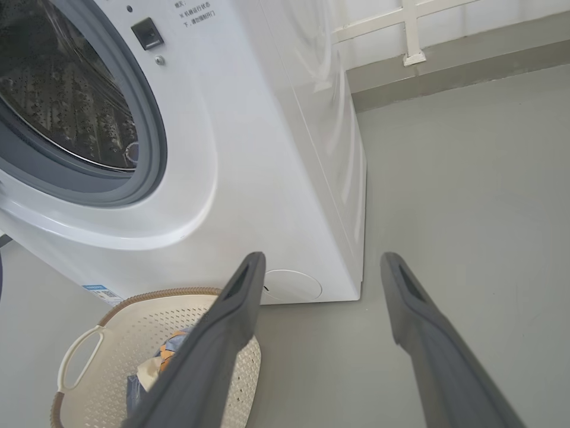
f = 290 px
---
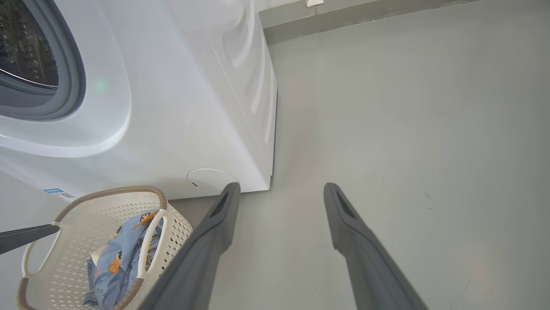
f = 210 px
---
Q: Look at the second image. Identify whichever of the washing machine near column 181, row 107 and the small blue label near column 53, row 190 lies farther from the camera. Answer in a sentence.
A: Of the two, the washing machine near column 181, row 107 and the small blue label near column 53, row 190, the farther is the small blue label.
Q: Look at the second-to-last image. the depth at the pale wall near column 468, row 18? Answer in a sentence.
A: The distance between the camera and the pale wall near column 468, row 18 comes out to 32.3 in.
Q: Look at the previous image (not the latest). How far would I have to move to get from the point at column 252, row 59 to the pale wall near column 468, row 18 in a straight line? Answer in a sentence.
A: The real-world distance between the point at column 252, row 59 and the pale wall near column 468, row 18 is approximately 37.7 in.
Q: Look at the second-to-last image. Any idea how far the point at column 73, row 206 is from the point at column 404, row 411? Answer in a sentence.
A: Between the point at column 73, row 206 and the point at column 404, row 411, the distance is 22.5 in.
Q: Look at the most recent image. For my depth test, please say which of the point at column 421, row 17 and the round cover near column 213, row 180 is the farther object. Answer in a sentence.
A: Between the point at column 421, row 17 and the round cover near column 213, row 180, the more distant from the lens is the point at column 421, row 17.
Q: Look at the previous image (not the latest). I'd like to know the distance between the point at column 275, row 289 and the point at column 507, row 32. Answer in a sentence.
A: Measured in 3D, the distance from the point at column 275, row 289 to the point at column 507, row 32 is 40.1 in.
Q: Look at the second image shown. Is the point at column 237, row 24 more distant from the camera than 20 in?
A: No.
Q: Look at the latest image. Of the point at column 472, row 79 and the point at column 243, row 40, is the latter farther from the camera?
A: No.
